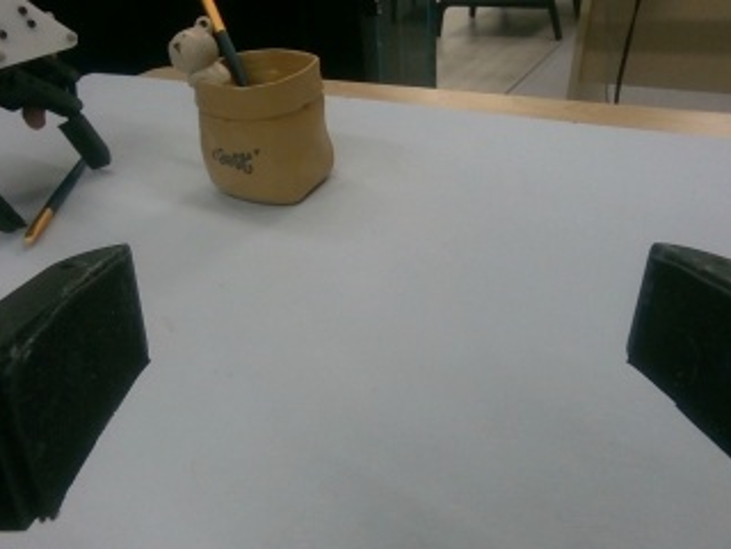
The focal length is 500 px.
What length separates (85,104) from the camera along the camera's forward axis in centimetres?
53.5

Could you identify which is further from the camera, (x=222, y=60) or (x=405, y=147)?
(x=405, y=147)

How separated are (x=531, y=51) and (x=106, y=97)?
2.857 meters

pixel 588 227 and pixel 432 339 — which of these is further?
pixel 588 227

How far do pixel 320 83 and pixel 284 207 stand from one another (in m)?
0.078

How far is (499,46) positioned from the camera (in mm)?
3040

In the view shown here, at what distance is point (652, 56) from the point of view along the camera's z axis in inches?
52.51

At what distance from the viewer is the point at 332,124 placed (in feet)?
1.371

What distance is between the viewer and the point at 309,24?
4.804 feet

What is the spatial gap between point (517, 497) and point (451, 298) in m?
0.097

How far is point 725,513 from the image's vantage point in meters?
0.145

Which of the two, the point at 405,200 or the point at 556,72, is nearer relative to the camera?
the point at 405,200

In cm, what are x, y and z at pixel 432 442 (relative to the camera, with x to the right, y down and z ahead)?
(2.3, 5.8, 17.3)

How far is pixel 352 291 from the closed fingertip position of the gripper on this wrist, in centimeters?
13.1

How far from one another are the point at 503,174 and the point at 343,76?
1.401 metres

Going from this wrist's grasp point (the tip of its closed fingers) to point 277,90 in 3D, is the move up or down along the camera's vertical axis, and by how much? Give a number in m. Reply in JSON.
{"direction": "up", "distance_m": 0.108}

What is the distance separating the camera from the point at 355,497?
16.0 centimetres

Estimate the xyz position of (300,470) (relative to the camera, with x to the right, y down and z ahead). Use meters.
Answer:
(-0.022, 0.067, 0.170)

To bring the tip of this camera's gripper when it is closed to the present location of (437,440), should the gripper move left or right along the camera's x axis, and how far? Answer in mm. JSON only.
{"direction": "right", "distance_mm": 19}

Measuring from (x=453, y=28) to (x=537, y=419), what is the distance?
381.0 cm

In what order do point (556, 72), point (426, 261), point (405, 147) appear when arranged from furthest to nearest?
point (556, 72), point (405, 147), point (426, 261)

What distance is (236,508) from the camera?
0.161 metres

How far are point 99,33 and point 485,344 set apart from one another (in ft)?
4.181

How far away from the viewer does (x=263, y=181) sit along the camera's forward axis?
303mm

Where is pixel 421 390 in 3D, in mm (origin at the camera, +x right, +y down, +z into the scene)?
(21, 44, 192)

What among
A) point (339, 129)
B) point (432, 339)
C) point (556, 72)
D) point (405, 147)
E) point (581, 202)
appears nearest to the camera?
point (432, 339)

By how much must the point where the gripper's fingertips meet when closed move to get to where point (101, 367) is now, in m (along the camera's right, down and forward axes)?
(-0.047, 0.008, -0.036)
